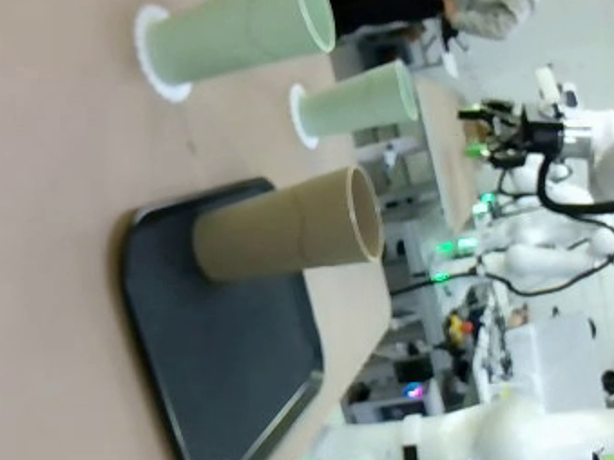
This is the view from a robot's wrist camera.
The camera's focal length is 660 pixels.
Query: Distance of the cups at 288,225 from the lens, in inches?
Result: I'd estimate 22.0 inches.
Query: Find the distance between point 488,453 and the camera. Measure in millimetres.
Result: Its depth is about 973 millimetres.
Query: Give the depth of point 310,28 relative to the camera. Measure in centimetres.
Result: Looks like 54.0 centimetres.
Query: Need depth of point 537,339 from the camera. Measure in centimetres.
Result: That's 264.9 centimetres.
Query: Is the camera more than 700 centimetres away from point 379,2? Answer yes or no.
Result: No
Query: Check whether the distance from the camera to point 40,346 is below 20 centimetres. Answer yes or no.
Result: No
